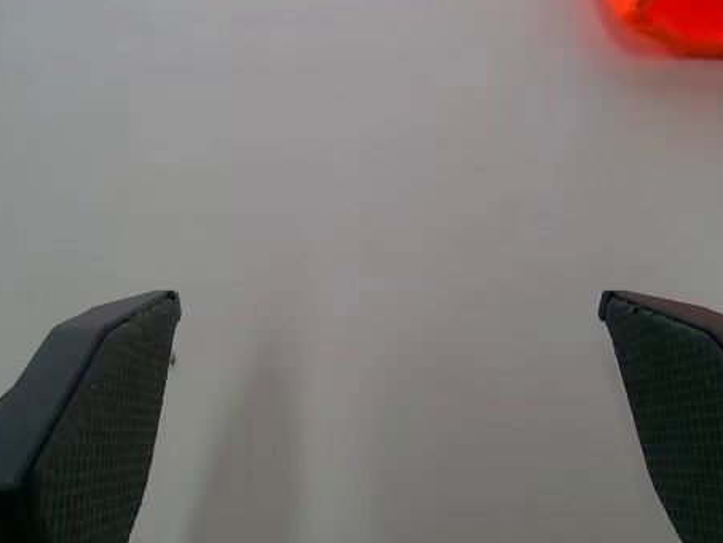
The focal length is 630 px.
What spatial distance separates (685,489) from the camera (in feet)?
0.264

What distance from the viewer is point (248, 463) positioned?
0.113m

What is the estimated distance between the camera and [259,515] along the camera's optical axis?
10.6 cm

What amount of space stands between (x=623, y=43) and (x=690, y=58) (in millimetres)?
22

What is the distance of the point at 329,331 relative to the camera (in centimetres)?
13.5

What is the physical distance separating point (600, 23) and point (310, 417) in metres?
0.193

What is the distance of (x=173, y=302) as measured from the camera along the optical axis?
10.2cm

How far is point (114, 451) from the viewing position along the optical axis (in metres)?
0.072

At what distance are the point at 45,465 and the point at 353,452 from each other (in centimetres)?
6.5

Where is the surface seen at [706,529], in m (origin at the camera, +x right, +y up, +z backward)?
(0.041, -0.031, -0.076)

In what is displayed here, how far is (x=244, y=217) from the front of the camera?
0.166 meters

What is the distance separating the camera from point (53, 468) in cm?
5.9

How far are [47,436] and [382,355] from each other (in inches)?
3.09

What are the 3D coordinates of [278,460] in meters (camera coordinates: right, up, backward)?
(-0.015, -0.034, -0.114)

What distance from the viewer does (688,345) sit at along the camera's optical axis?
80 millimetres

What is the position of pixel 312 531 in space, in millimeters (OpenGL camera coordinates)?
(-8, -43, -104)

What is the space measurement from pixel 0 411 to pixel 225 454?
0.057 metres

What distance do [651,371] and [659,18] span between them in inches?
6.75
